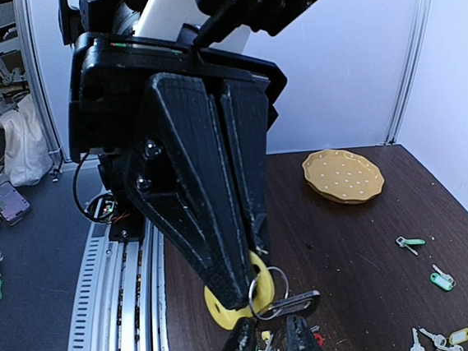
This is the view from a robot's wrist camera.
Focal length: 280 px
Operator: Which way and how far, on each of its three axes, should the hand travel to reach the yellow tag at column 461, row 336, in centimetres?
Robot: right: 31.3 cm, down: 27.6 cm and forward: 13.5 cm
